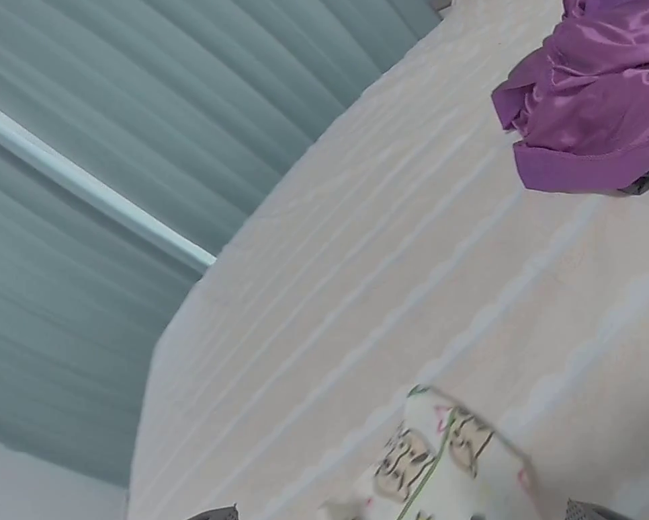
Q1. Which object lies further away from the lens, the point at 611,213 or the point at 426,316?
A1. the point at 426,316

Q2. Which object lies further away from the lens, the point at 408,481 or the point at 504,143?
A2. the point at 504,143

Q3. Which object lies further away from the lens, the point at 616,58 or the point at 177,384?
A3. the point at 177,384

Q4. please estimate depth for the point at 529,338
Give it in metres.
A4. approximately 0.194 m

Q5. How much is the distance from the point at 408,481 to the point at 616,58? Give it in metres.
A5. approximately 0.316 m

